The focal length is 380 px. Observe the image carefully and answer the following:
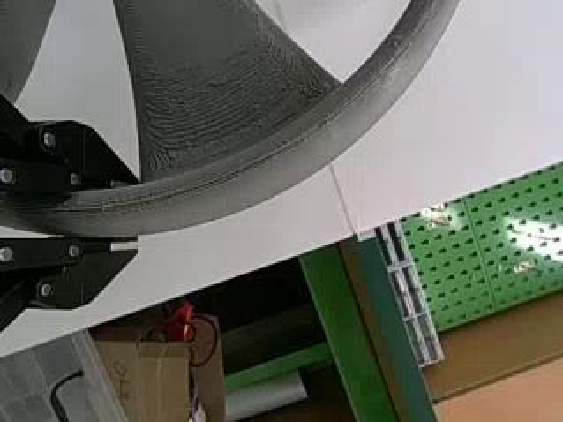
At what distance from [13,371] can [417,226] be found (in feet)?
3.534

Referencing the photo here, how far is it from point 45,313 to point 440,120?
18.61 inches

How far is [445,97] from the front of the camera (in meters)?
0.398

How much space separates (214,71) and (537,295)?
1.417m

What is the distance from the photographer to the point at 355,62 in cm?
39.4

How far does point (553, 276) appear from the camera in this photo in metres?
1.210

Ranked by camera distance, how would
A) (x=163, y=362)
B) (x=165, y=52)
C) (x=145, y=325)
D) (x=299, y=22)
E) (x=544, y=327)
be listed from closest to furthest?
(x=165, y=52) → (x=299, y=22) → (x=163, y=362) → (x=145, y=325) → (x=544, y=327)

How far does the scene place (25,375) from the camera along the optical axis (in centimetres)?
72.0

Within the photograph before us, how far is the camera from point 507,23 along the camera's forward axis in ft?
1.284

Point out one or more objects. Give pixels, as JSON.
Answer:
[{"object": "gray spoked wheel", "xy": [269, 180]}]

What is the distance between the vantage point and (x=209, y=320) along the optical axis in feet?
2.923

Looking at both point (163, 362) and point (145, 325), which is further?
point (145, 325)

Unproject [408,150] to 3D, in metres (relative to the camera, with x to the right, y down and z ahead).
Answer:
(0.135, -0.064, 0.402)

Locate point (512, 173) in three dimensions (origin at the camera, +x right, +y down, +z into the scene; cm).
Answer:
(25.1, -4.0, 40.5)

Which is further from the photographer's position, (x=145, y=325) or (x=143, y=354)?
(x=145, y=325)

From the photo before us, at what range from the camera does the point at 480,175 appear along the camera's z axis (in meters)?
0.405

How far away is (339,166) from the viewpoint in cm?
40.4

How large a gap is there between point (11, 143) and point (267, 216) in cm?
30.7
